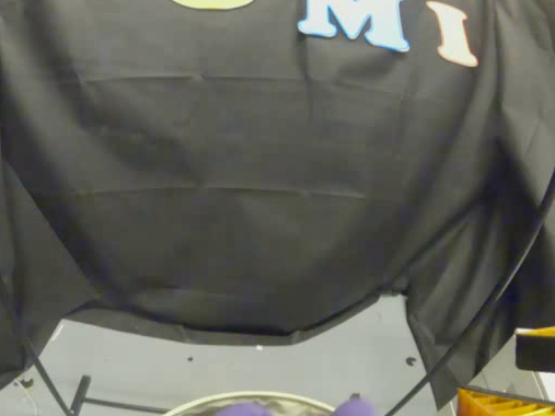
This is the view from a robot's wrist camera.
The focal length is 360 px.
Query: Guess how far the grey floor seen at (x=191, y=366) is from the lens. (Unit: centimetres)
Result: Approximately 114.1 centimetres.
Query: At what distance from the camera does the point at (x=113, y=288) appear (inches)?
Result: Approximately 41.3 inches.
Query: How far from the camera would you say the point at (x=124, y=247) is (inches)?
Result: Approximately 38.5 inches.
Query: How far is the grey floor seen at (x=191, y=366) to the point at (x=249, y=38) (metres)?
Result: Approximately 1.230 metres.
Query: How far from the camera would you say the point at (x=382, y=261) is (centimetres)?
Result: Approximately 111.8 centimetres.
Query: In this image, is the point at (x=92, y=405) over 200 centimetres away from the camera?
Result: No.
